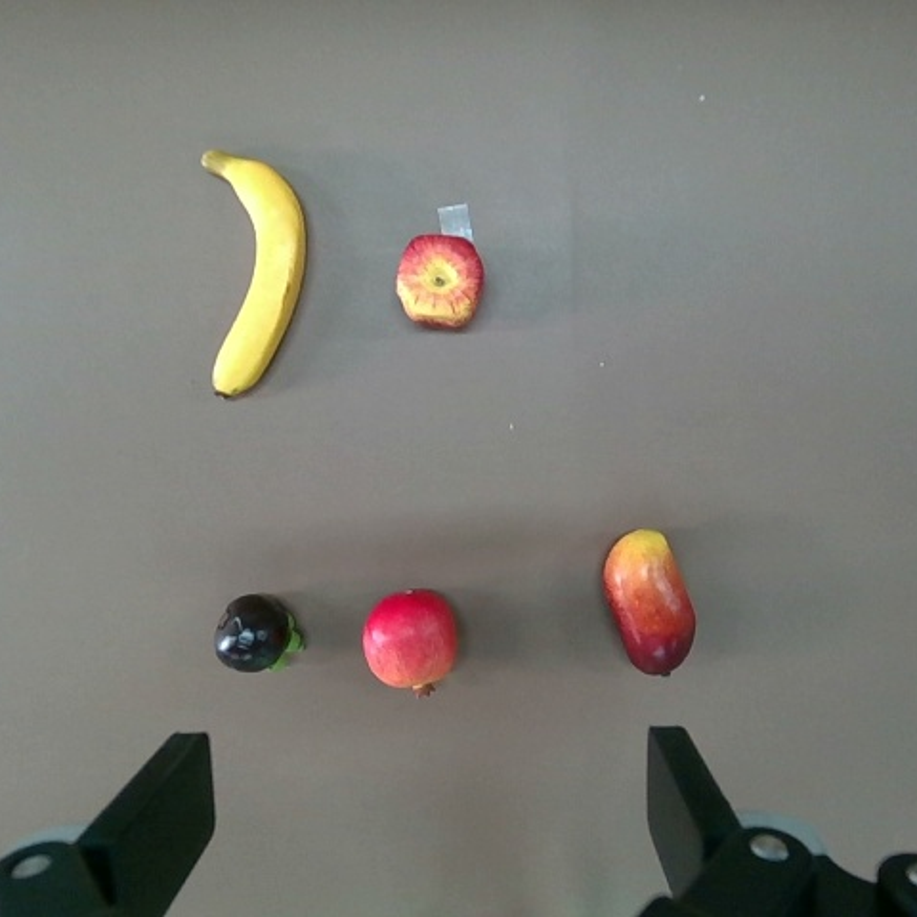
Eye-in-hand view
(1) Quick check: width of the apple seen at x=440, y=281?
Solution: 6.3 centimeters
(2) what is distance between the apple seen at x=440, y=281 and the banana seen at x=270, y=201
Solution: 15.1 centimeters
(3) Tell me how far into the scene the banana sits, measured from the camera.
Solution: 56.5 centimeters
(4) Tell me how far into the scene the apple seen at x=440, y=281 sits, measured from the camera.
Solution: 53.8 centimeters
